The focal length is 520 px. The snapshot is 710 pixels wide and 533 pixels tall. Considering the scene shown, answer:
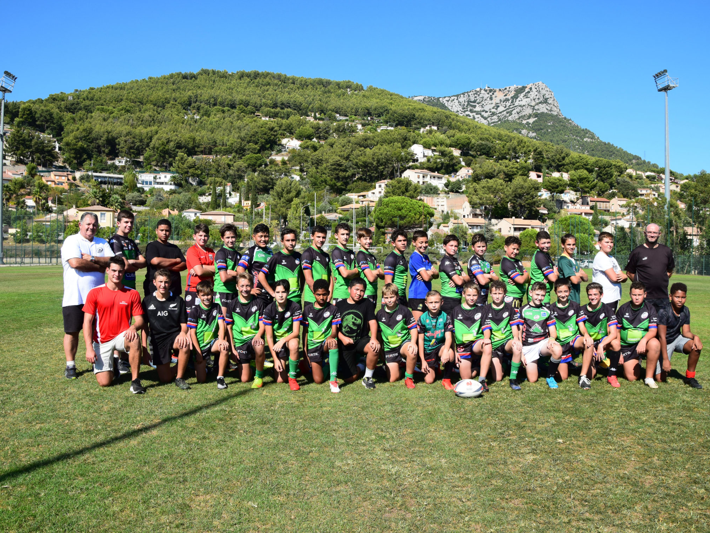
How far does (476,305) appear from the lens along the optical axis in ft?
20.8

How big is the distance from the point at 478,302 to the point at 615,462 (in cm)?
278

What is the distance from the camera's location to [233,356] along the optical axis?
6641mm

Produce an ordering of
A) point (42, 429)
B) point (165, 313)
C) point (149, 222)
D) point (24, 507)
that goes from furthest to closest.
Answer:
1. point (149, 222)
2. point (165, 313)
3. point (42, 429)
4. point (24, 507)

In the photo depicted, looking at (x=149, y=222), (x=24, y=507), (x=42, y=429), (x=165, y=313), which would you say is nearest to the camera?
(x=24, y=507)

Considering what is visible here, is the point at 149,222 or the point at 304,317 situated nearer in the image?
the point at 304,317

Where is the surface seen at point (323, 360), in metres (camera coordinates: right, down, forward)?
(-0.39, 1.17, 6.41)

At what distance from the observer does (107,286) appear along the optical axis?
19.7ft

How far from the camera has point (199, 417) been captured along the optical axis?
487 cm

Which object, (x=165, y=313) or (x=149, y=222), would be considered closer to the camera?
(x=165, y=313)

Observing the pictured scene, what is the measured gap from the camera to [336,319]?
6.25 metres

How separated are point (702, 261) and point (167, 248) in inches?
1428

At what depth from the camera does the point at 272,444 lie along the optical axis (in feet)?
13.9

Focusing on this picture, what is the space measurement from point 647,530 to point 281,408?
10.8 ft

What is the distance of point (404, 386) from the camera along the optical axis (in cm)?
609

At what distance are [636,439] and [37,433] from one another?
5.06 m

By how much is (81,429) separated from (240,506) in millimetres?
2061

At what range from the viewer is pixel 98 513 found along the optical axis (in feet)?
10.3

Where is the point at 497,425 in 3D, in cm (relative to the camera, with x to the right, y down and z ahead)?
(131, 145, 474)

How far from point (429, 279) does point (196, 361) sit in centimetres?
310

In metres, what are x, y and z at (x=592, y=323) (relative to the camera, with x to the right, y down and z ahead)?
(2.97, 0.72, 6.49)

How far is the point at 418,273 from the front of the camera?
6.94 metres

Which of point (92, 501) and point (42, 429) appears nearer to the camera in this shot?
point (92, 501)
